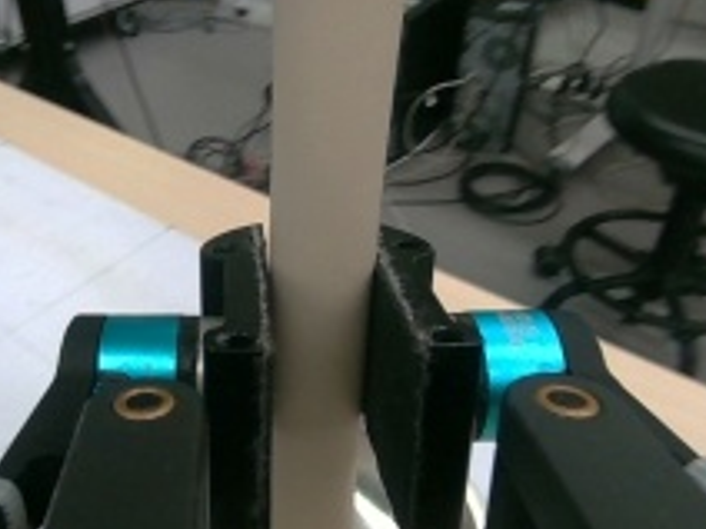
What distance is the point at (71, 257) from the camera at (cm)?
Around 45.0 centimeters.
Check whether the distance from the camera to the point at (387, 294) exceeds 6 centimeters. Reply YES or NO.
YES
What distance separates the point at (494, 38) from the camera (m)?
The camera is 1.714 meters from the point at (494, 38).
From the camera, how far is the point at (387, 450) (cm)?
The point at (387, 450) sits about 8.7 centimeters away.
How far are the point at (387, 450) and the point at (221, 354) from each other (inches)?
The distance is about 1.0 inches.
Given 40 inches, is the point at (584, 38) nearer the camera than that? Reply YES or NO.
NO
